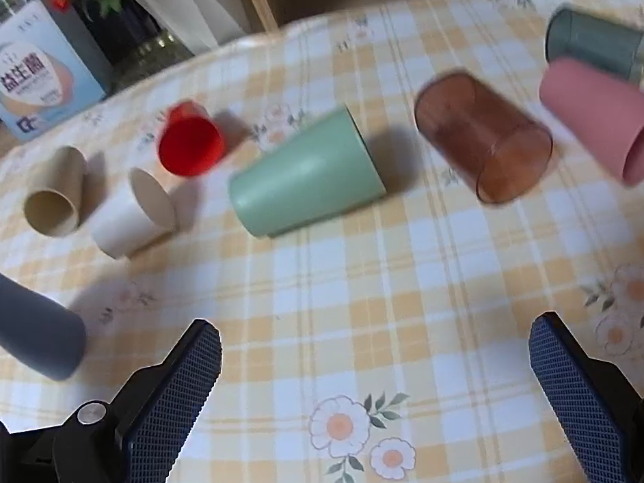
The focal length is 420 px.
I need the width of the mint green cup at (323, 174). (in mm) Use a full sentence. The mint green cup at (323, 174) has a width of 62 millimeters.
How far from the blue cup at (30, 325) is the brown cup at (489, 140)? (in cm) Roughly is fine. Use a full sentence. Going straight from the brown cup at (489, 140) to the blue cup at (30, 325) covers 38 centimeters.
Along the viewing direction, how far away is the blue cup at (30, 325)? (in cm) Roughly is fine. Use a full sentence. From where the picture was taken, the blue cup at (30, 325) is about 25 centimeters away.
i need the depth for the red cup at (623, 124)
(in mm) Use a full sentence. The red cup at (623, 124) has a depth from the camera of 251 millimeters.
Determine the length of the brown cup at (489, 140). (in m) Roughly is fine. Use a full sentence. The estimated length of the brown cup at (489, 140) is 0.11 meters.
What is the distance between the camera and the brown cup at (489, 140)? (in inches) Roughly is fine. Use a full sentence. Looking through the camera, the brown cup at (489, 140) is about 10 inches away.
